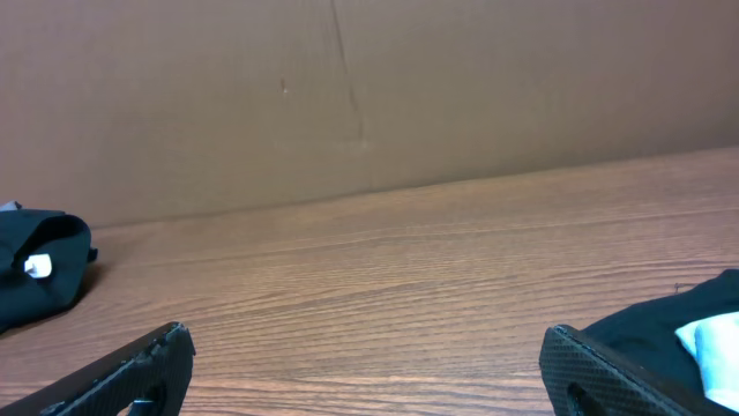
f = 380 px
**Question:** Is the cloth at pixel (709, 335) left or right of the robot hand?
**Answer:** right

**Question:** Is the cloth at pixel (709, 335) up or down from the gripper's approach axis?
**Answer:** down

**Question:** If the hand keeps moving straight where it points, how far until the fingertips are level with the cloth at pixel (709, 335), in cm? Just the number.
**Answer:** 12.4

